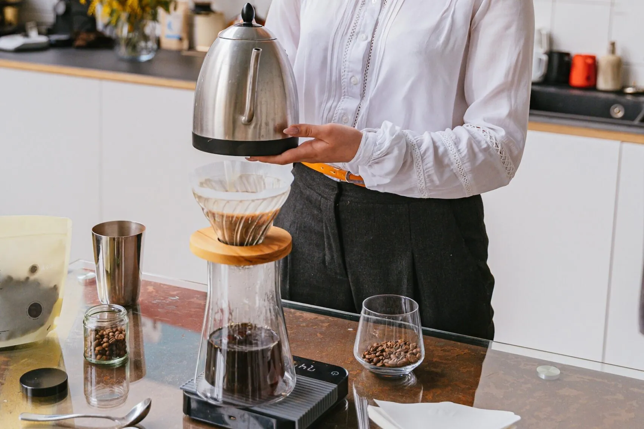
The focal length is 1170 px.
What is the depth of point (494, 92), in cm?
167.7
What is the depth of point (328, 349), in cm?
151.8
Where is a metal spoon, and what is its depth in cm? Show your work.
Location: (122, 421)
Opposite edges: (20, 419), (148, 411)
Size in the image = √((148 − 20)² + (419 − 411)²) = 128 px
Real size ≈ 14.8 cm
Depth = focal length × real size ÷ size in the image = 1170 × 14.8 ÷ 128 = 135.3 cm
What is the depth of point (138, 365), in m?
1.474
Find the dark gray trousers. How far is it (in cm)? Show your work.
Location: (387, 252)
Opposite edges: (277, 220), (493, 283)
Size in the image = √((493 − 277)² + (283 − 220)²) = 225 px
Real size ≈ 35.5 cm
Depth = focal length × real size ÷ size in the image = 1170 × 35.5 ÷ 225 = 184.6 cm
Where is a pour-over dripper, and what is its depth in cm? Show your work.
Location: (241, 197)
Opposite edges: (195, 197), (288, 195)
Size in the image = √((288 − 195)² + (197 − 195)²) = 93 px
Real size ≈ 10.4 cm
Depth = focal length × real size ÷ size in the image = 1170 × 10.4 ÷ 93 = 130.8 cm
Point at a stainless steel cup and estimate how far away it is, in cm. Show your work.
Location: (118, 261)
Opposite edges: (118, 220), (118, 305)
Size in the image = 305 − 220 = 85 px
Real size ≈ 11.8 cm
Depth = focal length × real size ÷ size in the image = 1170 × 11.8 ÷ 85 = 162.4 cm
